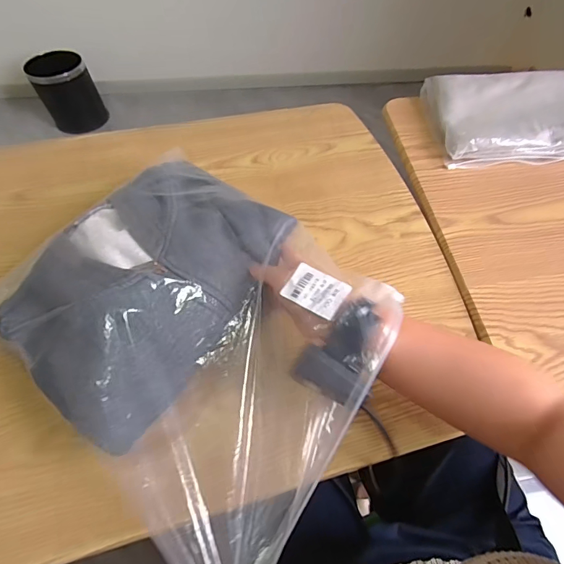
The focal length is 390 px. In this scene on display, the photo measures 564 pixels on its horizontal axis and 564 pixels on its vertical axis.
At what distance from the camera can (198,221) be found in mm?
458

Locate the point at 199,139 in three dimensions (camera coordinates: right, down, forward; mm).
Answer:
(-135, -247, 687)

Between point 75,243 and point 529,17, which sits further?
point 529,17

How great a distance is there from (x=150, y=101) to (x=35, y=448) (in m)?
2.140

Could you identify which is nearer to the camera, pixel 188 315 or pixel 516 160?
pixel 188 315

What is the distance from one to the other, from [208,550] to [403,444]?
19.9 centimetres

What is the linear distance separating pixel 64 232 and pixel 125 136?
0.307 metres

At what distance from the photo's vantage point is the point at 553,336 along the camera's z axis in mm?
430

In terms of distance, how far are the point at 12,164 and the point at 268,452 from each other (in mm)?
608

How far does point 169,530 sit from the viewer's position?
0.335 metres

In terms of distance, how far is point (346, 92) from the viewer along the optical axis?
7.647ft

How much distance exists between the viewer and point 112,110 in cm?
208.1

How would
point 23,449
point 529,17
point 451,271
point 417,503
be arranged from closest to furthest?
point 23,449 < point 451,271 < point 417,503 < point 529,17

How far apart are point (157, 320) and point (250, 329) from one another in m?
0.087

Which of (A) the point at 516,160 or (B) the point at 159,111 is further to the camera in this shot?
(B) the point at 159,111

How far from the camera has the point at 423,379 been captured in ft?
1.142

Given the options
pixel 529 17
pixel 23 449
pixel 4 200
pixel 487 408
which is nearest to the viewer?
pixel 487 408

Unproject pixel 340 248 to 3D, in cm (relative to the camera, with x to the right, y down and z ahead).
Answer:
(8.4, -4.8, 53.2)

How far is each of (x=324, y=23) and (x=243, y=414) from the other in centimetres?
253.1

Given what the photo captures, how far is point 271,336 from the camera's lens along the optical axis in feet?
1.330

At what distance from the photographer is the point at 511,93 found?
2.050 feet

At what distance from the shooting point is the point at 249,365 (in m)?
0.384

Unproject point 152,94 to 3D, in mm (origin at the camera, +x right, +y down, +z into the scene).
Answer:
(-675, -1015, 2173)
